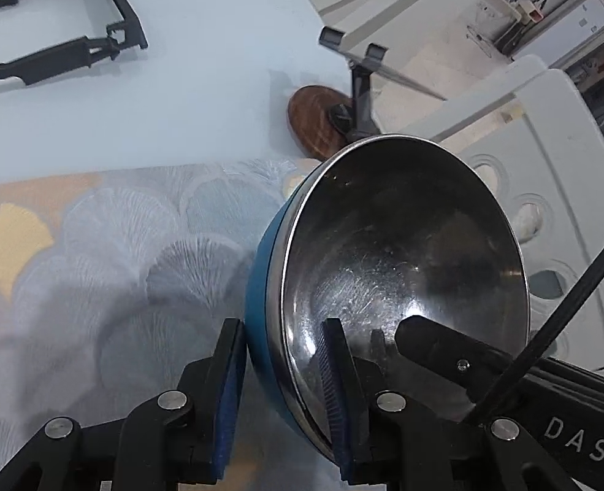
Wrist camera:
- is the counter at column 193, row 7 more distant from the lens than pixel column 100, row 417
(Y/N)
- Y
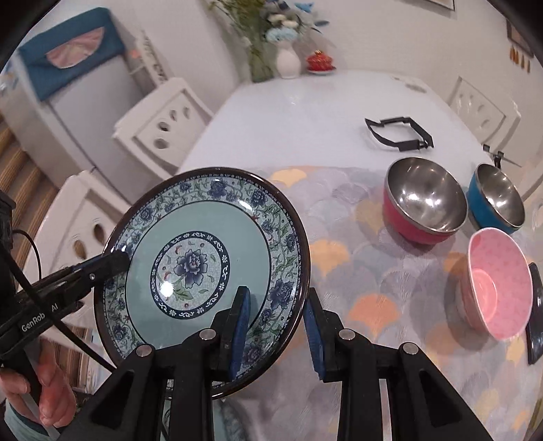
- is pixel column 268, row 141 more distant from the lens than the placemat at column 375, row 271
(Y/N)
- Y
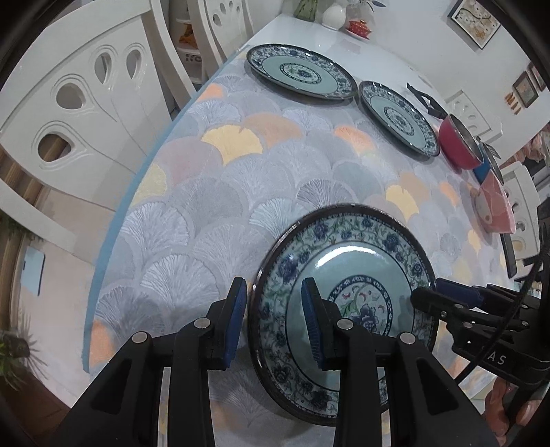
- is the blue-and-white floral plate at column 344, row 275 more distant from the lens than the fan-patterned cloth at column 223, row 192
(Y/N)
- N
